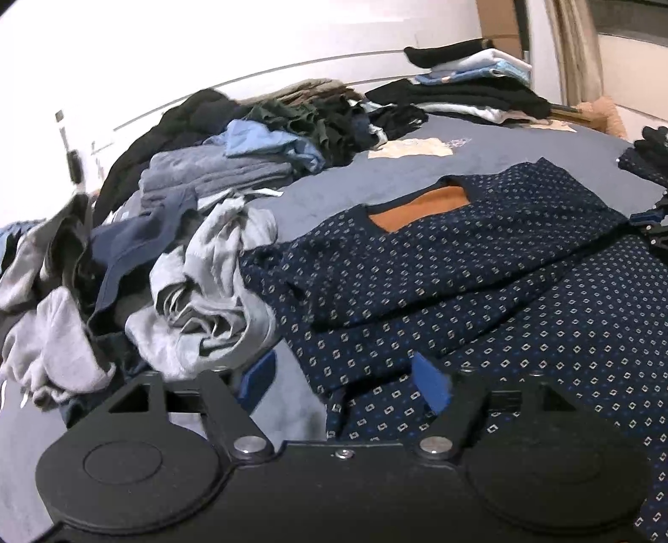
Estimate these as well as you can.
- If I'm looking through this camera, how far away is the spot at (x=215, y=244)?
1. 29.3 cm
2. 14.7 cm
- 1
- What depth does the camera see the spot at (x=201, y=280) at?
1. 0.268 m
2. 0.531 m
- 1
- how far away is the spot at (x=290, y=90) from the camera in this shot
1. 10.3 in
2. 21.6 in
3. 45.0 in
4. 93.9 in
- 3
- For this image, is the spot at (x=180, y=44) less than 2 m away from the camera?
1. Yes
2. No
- 1
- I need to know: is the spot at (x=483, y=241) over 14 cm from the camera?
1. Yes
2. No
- 1
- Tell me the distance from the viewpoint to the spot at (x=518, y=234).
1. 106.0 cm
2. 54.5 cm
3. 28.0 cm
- 3
